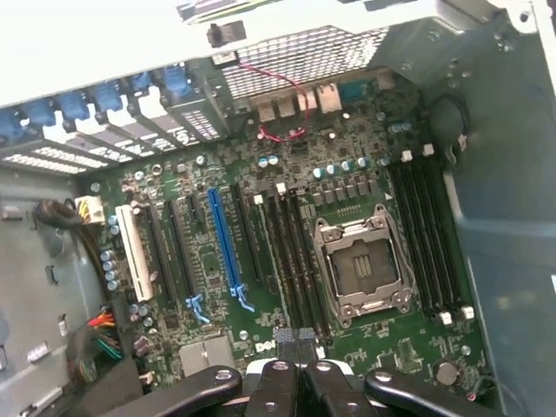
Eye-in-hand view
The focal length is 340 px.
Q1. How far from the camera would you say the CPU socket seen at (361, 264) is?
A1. 31.3 cm

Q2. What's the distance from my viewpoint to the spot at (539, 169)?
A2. 19.9 cm

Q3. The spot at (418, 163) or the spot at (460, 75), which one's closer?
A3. the spot at (460, 75)

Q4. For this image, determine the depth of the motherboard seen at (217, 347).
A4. 30.8 cm

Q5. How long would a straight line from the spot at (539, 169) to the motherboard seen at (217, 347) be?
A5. 27.7 cm

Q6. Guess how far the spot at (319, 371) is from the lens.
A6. 10.8 cm

